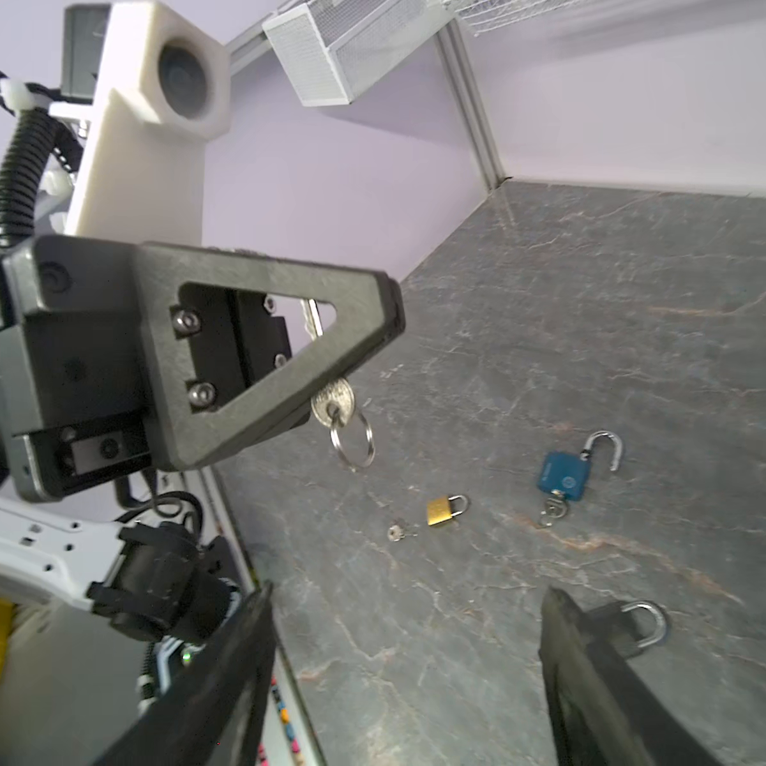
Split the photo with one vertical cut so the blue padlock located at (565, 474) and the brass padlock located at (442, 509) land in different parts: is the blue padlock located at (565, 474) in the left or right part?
Right.
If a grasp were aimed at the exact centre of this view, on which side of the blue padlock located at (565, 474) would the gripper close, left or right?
Left.
